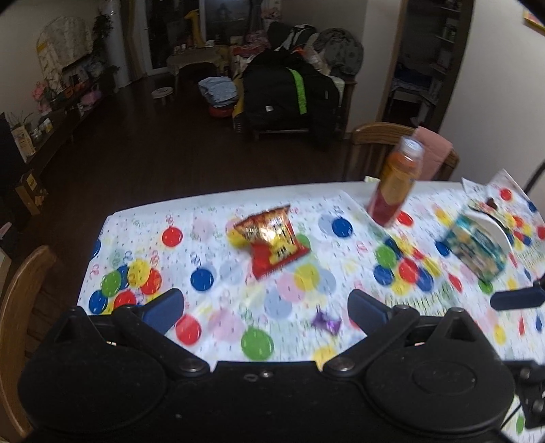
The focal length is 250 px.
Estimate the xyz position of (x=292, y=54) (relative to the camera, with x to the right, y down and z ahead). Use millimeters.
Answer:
(194, -1373, 1605)

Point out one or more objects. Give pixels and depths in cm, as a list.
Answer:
- orange drink bottle (395, 184): 40.6 cm
- red snack bag (272, 245): 39.0 cm
- blue-green snack box (477, 248): 38.3 cm
- small purple candy (325, 322): 35.6 cm

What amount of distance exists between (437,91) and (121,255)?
3472 millimetres

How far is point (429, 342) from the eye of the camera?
62mm

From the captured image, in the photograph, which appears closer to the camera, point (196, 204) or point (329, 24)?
point (196, 204)

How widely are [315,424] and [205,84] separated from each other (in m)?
2.601

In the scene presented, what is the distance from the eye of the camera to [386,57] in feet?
5.025

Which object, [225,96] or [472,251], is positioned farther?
[225,96]

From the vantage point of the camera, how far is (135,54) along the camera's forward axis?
3.118 meters

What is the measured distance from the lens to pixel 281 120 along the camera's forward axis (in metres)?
1.736

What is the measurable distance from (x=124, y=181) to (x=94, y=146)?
91.9 centimetres

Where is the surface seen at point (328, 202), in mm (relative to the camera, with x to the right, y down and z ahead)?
(127, -61, 521)

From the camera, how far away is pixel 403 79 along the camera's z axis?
266.1cm

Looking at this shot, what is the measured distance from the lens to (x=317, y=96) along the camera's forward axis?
5.234ft

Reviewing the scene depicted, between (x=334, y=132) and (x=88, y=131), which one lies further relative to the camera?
(x=88, y=131)

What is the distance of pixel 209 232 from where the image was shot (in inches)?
18.19

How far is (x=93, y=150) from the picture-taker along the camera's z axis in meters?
1.982

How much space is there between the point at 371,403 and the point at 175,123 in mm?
2622
